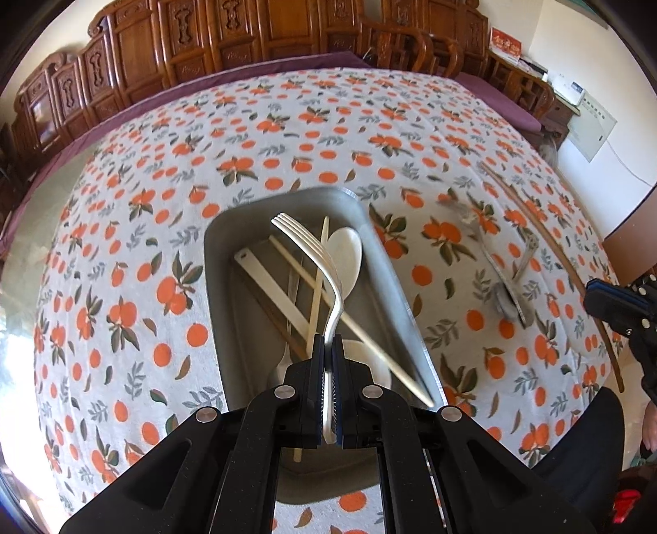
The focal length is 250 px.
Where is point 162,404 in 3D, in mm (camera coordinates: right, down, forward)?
(-141, 107, 162)

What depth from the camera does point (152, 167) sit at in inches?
11.31

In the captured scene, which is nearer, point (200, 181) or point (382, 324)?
point (382, 324)

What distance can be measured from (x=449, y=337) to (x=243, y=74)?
1.082 m

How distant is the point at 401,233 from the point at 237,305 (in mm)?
168

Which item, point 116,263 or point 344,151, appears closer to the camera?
point 116,263

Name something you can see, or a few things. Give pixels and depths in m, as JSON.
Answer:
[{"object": "metal tray", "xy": [394, 284], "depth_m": 0.161}, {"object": "white plastic fork", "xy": [312, 251], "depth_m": 0.123}, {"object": "metal fork", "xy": [493, 263], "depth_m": 0.228}]

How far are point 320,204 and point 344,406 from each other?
168mm

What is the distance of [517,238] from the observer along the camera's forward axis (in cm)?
25.0

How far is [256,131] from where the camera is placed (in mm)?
316

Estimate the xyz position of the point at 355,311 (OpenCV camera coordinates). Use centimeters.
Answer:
(2.2, 2.6, 20.4)

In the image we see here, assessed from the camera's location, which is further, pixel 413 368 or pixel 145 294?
pixel 145 294

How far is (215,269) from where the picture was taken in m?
0.177

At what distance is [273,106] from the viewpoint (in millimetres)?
355

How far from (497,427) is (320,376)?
0.194 metres

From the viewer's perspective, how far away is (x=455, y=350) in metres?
0.192

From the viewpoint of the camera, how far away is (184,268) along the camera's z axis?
8.57 inches

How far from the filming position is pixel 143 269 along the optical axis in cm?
21.5
